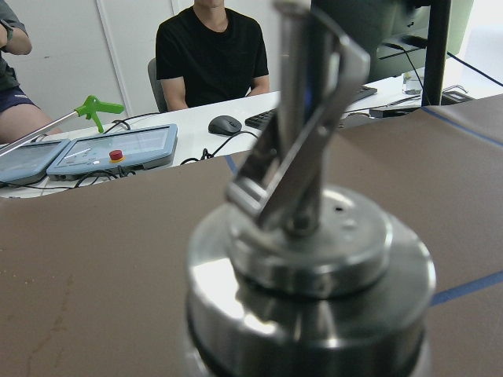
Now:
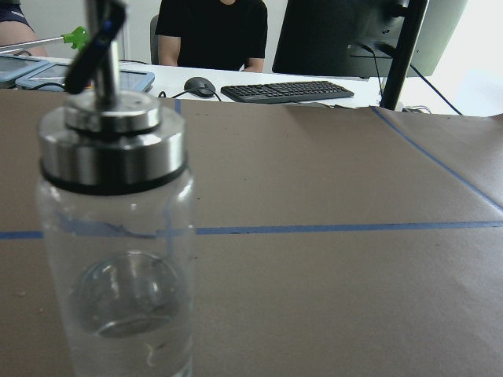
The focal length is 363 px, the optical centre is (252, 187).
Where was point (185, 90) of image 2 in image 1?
[211, 133]
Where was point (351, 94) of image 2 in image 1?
[374, 91]
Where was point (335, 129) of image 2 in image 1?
[402, 146]
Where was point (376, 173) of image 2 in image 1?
[480, 191]
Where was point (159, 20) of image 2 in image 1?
[157, 63]
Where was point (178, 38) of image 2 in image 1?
[181, 78]
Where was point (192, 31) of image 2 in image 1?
[193, 67]
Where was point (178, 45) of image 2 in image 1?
[183, 84]
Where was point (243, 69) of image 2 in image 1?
[250, 91]
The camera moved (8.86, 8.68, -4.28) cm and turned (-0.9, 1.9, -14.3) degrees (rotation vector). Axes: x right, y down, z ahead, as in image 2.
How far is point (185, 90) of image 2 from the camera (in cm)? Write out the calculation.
In image 1: (211, 133)
Lens distortion: small
Without the rotation = (211, 133) rotated by (0.9, -1.9, 14.3) degrees = (214, 117)
Shift in x = 214 - 185 = 29 px
Pixels from centre = 214 - 252 = -38 px
Depth = (focal length * move right - pixels from centre * move ahead) / shift = (363 * 8.86 - (-38) * (-4.28)) / 29 = (3216.18 - 162.64) / 29 = 3053.54 / 29 = 105.3 cm
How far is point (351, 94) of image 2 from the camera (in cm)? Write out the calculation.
In image 1: (374, 91)
Lens distortion: small
Without the rotation = (374, 91) rotated by (0.9, -1.9, 14.3) degrees = (382, 118)
Shift in x = 382 - 351 = 31 px
Pixels from centre = 382 - 252 = 130 px
Depth = (focal length * move right - pixels from centre * move ahead) / shift = (363 * 8.86 - 130 * (-4.28)) / 31 = (3216.18 - (-556.4)) / 31 = 3772.58 / 31 = 121.7 cm
